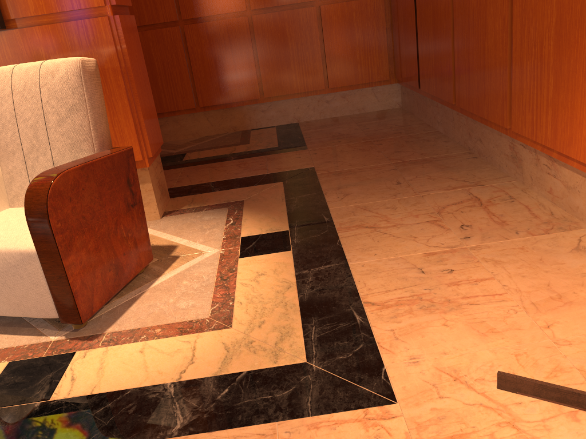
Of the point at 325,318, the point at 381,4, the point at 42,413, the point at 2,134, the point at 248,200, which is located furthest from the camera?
the point at 381,4

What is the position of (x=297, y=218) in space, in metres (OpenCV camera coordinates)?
(0.02, 0.10, 2.67)

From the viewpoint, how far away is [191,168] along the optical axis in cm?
392

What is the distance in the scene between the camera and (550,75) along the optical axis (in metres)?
2.19

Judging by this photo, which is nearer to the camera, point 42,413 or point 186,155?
point 42,413

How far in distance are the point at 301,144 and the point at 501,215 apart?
2065 millimetres

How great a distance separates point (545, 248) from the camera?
2.02m

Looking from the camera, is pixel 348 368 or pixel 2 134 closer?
pixel 348 368

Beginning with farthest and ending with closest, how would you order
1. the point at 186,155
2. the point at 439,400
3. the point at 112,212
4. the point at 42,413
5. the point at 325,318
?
1. the point at 186,155
2. the point at 112,212
3. the point at 325,318
4. the point at 42,413
5. the point at 439,400

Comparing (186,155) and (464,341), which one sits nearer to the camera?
(464,341)

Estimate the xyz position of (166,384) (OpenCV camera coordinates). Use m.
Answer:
(-0.39, 0.57, 1.55)

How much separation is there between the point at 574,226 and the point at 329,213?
1.13 m

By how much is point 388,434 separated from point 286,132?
11.9 feet

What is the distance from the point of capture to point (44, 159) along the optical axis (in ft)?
7.07

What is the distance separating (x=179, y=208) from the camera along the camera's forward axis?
3.08 m

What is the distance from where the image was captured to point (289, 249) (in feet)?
7.65

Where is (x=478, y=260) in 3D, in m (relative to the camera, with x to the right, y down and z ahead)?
(0.73, 0.24, 2.00)

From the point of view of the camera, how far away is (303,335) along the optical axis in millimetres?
1696

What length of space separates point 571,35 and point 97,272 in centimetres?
207

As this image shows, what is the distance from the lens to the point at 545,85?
7.33 feet

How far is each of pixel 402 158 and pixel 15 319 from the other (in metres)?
2.44

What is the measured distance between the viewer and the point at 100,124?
2.13 meters

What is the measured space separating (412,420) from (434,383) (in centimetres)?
15
